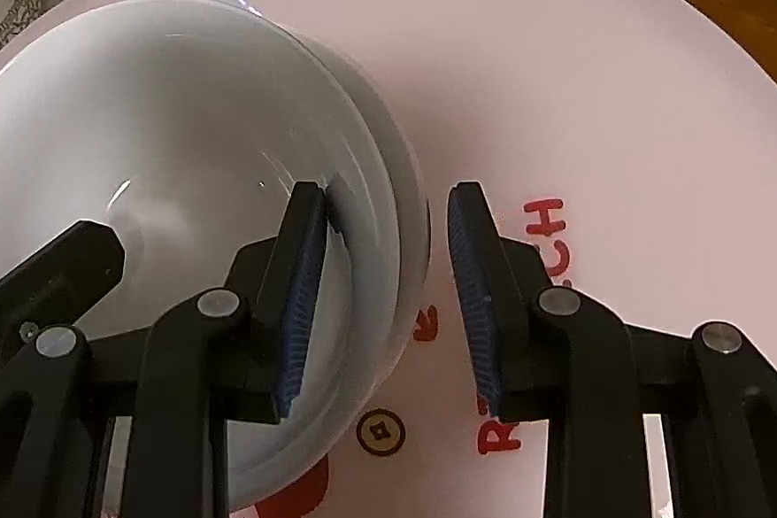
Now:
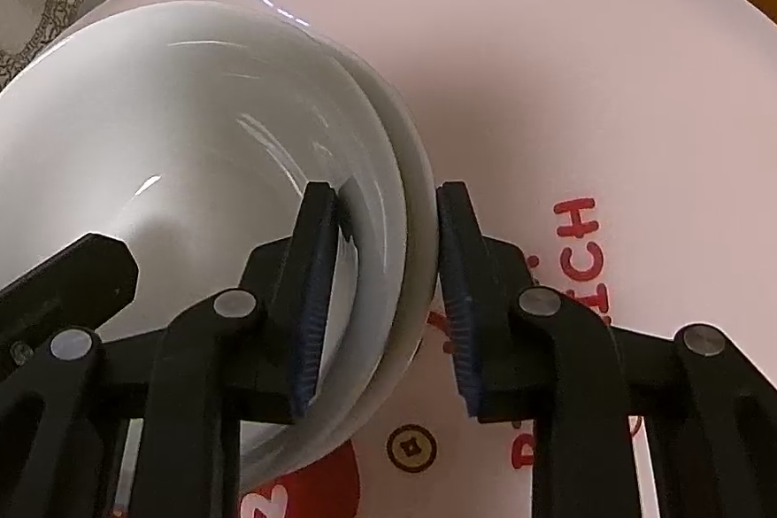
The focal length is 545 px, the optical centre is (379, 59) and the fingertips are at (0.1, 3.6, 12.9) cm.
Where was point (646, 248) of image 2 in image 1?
[610, 248]
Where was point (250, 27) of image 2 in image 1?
[236, 26]
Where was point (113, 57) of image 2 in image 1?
[100, 51]
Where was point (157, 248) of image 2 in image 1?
[141, 244]
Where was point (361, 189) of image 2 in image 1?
[349, 190]
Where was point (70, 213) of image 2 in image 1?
[58, 205]
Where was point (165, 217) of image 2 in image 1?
[150, 213]
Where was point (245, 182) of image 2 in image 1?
[230, 181]
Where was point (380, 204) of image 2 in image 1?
[369, 204]
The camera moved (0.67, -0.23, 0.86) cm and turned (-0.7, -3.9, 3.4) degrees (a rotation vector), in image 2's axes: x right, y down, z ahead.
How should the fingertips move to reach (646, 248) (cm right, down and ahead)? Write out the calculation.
Match in image 1: (610, 248)
Lens distortion: too large to triangulate
Depth ≈ 12.4 cm
Right of the camera ≈ 7.0 cm
Down from the camera ≈ 4.9 cm
From the fingertips = (right, down, depth) - fingertips = (7.0, 4.9, 12.4) - (0.1, 3.6, 12.9) = (6.9, 1.3, -0.5) cm
Would the fingertips close on that exact spot? no
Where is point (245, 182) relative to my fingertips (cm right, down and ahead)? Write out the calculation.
Match in image 1: (230, 181)
Lens distortion: small
Corrected for the turn = (230, 181) rotated by (0.7, 3.9, -3.4) degrees = (277, 180)
Shift in x = 277 - 245 = 32 px
Pixels from centre = 277 - 379 = -102 px
Depth = (focal length · move right - pixels from centre · move ahead) / shift = (545 · 0.67 - (-102) · 0.86) / 32 = (365.15 - (-87.72)) / 32 = 452.87 / 32 = 14.2 cm
Right of the camera = (x - centre x) · depth / focal length = (245 - 379) · 14.2 / 545 = -3.5 cm
Down from the camera = (y - centre y) · depth / focal length = (182 - 59) · 14.2 / 545 = 3.2 cm
From the fingertips = (right, down, depth) - fingertips = (-3.5, 3.2, 14.2) - (0.1, 3.6, 12.9) = (-3.6, -0.4, 1.3) cm
Would the fingertips close on that exact spot? maybe
